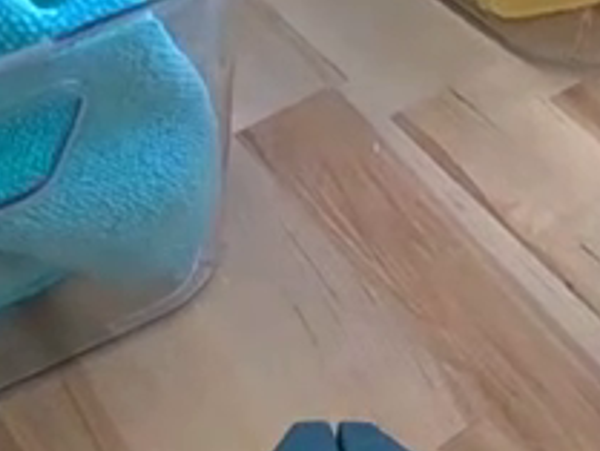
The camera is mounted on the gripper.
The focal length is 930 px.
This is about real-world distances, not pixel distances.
As the crow flies, the spot at (251,179) to the spot at (437,87) is 7 centimeters.
As the crow flies, the spot at (489,41) to the spot at (480,162) is 6 centimeters.
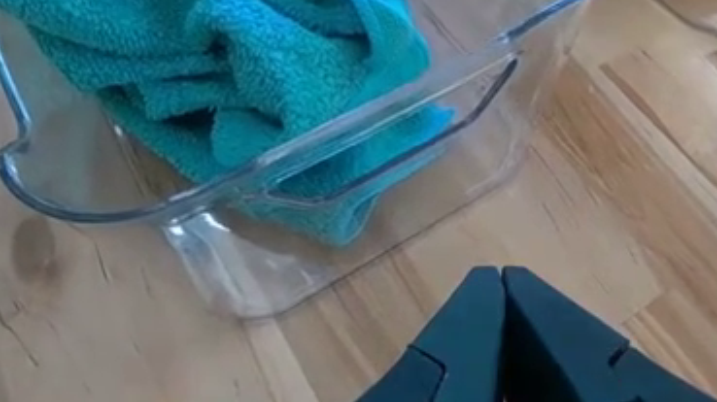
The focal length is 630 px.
As the crow flies, the spot at (649,218) to the spot at (405,204) is 10 centimeters.
As the crow flies, the spot at (418,286) to the spot at (646,241) is 9 centimeters.
